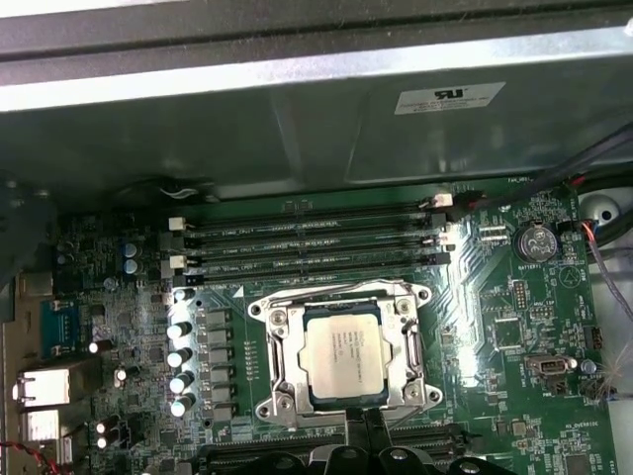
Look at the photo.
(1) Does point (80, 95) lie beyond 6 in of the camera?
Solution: No.
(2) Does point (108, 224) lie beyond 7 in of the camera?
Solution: Yes.
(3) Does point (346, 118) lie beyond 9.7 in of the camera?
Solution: No.
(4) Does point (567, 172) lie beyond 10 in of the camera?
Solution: No.
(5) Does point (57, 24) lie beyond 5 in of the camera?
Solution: No.
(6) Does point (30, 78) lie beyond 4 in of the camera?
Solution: No.
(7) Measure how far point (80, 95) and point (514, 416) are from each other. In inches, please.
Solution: 10
